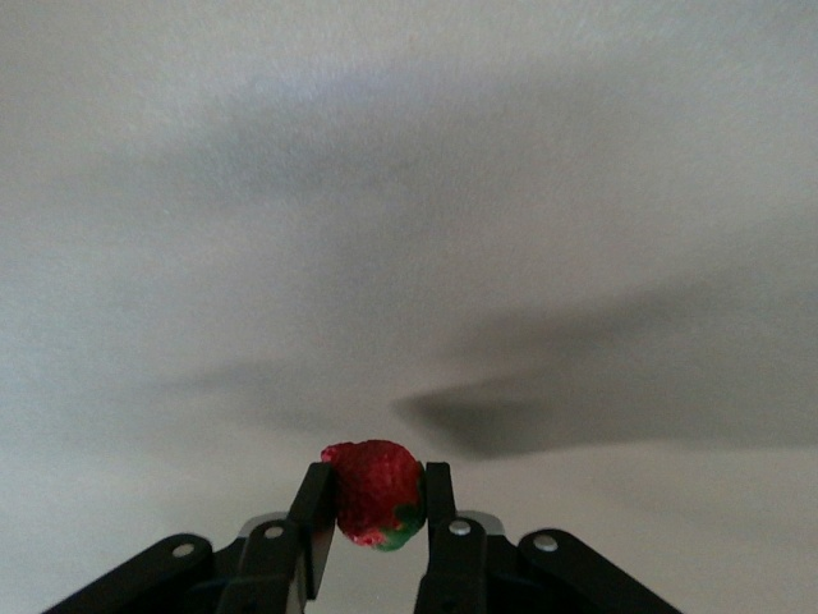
What does the red strawberry measure across, in cm? Leave out the unit. 2.7
